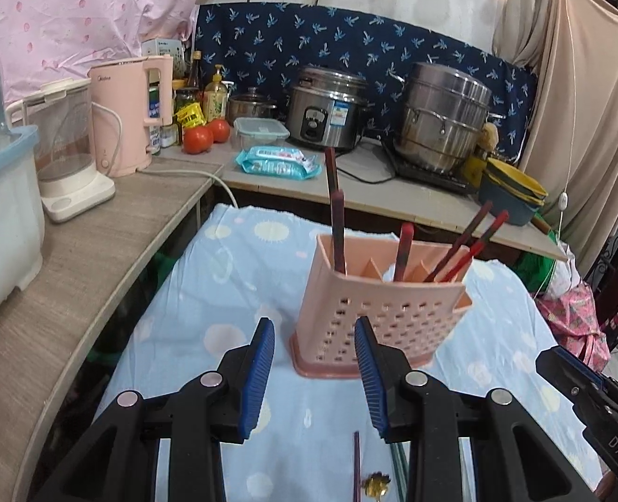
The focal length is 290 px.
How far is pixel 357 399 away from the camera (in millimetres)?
279

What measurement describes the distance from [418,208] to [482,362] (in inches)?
16.51

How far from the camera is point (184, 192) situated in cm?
48.0

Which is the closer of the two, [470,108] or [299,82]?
[470,108]

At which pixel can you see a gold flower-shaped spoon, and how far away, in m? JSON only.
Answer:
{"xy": [376, 484], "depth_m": 0.196}

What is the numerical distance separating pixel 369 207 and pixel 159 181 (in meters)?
0.44

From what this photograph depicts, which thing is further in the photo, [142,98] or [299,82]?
[299,82]

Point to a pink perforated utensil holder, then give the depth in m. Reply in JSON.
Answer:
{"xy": [374, 306], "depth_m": 0.234}

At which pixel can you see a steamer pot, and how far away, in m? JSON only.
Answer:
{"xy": [444, 118], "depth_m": 0.673}

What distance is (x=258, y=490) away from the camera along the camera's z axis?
0.18 metres

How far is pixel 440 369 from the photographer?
1.061 ft

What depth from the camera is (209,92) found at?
83.9 cm

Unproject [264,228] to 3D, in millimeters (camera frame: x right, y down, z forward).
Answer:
(-77, -40, 501)

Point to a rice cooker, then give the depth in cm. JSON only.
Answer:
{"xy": [327, 108], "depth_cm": 77.3}

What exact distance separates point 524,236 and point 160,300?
3.023ft

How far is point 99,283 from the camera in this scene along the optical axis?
0.28 meters

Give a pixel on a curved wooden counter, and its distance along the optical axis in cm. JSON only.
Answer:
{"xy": [92, 273], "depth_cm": 28.6}

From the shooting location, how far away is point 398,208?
637 mm

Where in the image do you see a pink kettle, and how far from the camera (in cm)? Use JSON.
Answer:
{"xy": [129, 118], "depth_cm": 44.4}

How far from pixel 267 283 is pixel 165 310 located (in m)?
0.14

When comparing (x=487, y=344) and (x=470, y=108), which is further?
(x=470, y=108)

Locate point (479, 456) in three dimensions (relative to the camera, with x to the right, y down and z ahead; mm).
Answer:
(46, 57, 54)

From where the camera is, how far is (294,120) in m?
0.82
